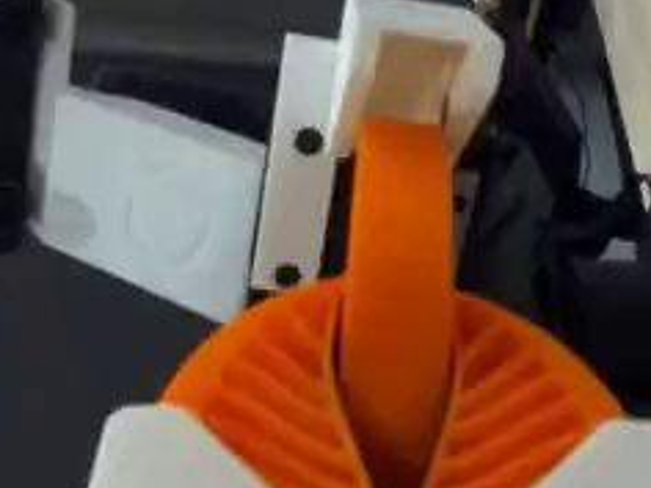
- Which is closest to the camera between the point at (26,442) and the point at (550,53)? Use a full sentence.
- Comparing the point at (26,442) and the point at (550,53), the smaller distance from the camera belongs to the point at (550,53).
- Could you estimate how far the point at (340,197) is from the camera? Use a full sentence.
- The point at (340,197) has a depth from the camera of 0.28 m.
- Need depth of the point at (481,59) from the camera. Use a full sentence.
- The scene depth at the point at (481,59) is 0.22 m.
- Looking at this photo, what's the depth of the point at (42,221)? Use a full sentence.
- In this image, the depth of the point at (42,221) is roughly 0.35 m.
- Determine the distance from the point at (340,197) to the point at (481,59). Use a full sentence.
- The vector from the point at (340,197) to the point at (481,59) has a length of 0.07 m.
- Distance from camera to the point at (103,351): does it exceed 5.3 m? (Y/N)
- N
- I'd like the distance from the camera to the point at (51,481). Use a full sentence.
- The estimated depth of the point at (51,481) from the camera is 2.17 m.
